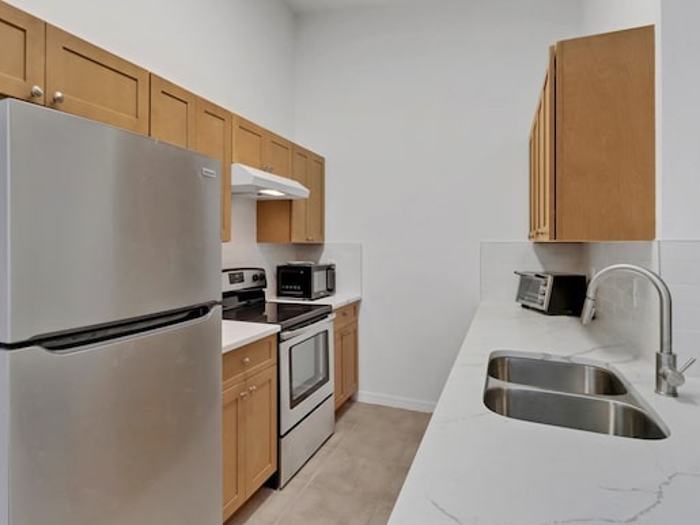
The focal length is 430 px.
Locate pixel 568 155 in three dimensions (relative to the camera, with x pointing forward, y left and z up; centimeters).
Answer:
(168, -80, 39)

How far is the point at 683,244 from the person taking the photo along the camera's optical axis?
146 cm

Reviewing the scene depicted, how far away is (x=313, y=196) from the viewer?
11.4 ft

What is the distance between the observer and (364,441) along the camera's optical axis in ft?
9.62

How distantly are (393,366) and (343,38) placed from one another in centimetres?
276

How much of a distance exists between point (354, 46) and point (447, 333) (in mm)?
2471

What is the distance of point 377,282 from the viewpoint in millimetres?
3624

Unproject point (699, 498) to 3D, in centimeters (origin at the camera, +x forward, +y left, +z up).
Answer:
(78, -59, -40)

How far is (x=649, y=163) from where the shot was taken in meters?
1.57

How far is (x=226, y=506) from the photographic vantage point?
6.03 ft

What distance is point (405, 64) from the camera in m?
3.54

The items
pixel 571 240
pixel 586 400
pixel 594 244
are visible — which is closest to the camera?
pixel 586 400

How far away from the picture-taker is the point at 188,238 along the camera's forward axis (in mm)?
1399

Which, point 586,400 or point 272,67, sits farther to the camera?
point 272,67

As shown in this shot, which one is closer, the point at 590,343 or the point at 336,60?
the point at 590,343

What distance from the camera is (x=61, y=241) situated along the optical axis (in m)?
0.98

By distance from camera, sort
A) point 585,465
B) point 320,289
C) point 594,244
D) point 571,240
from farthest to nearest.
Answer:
point 320,289, point 594,244, point 571,240, point 585,465

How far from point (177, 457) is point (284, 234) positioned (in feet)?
6.50

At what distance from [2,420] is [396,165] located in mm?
3115

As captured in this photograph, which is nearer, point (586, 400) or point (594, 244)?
point (586, 400)

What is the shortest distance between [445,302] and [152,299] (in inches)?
103

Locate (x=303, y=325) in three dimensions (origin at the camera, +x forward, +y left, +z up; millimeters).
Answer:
(2517, 275, -369)

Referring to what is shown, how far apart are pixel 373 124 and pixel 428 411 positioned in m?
2.36
